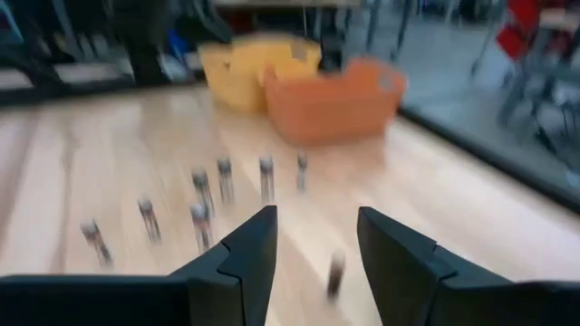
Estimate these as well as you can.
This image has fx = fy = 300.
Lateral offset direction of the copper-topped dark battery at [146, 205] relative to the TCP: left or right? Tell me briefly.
It's left for the copper-topped dark battery at [146, 205].
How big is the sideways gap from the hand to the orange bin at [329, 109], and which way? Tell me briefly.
Best guess: 0.039 m to the right.
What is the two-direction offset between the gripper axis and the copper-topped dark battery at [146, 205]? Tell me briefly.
Move 0.137 m to the left and 0.067 m down.
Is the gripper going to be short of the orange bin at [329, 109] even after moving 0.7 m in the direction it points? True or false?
false
